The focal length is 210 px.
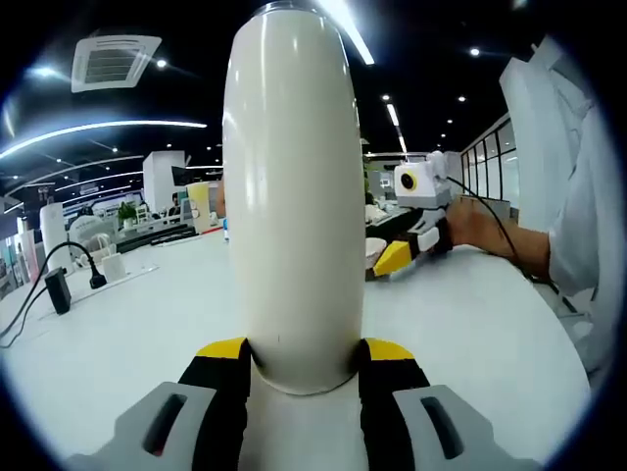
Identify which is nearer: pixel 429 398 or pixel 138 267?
pixel 429 398

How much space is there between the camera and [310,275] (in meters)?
0.074

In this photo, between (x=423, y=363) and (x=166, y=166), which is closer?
(x=423, y=363)

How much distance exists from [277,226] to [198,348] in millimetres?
125

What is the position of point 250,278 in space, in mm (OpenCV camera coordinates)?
(-26, 15, 79)

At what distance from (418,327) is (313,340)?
0.332ft

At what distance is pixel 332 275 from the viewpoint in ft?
0.252

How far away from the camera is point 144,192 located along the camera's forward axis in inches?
148.41

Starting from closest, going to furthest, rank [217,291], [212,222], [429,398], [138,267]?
[429,398], [217,291], [138,267], [212,222]

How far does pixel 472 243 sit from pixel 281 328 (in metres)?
0.350

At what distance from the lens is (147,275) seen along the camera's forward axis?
277 millimetres

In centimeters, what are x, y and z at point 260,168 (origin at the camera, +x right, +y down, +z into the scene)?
(-1.9, -2.5, 6.8)

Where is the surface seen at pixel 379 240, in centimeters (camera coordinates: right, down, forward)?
(7.6, 0.1, 23.7)

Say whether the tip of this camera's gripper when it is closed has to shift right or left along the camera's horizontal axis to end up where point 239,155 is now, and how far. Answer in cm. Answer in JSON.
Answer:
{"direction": "left", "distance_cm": 2.6}

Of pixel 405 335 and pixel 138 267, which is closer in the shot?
pixel 405 335

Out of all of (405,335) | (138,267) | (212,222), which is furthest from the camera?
(212,222)

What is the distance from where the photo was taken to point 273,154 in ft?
0.217

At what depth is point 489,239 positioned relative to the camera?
251 mm

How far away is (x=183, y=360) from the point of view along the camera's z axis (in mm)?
106

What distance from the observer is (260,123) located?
65mm

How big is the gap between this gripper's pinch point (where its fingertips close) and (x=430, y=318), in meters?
0.099

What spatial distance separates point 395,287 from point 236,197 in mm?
184

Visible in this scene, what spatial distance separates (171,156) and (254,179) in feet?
19.021

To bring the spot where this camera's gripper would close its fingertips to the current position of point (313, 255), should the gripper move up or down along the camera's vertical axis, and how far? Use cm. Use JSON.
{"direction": "up", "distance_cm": 4.5}

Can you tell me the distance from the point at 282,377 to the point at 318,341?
0.030m

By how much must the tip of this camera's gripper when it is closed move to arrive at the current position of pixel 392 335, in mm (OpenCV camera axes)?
(59, 19, 9)

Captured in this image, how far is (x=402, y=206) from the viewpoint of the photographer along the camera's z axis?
0.293 meters
